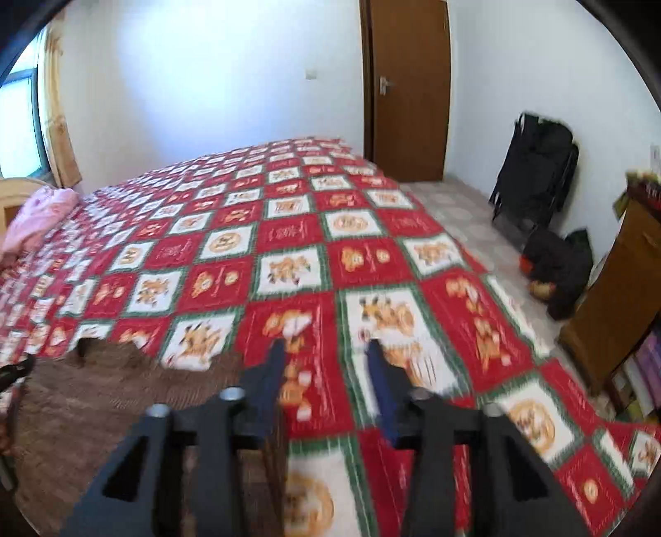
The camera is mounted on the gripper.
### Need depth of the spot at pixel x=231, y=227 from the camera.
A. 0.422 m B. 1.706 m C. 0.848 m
A

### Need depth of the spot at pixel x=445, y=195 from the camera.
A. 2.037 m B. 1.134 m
A

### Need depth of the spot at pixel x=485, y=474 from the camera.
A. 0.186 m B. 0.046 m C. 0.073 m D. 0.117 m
B

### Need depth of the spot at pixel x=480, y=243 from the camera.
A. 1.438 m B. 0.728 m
A

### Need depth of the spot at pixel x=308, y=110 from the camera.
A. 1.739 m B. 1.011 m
A

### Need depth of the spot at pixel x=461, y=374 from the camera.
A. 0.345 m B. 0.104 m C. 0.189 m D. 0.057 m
C

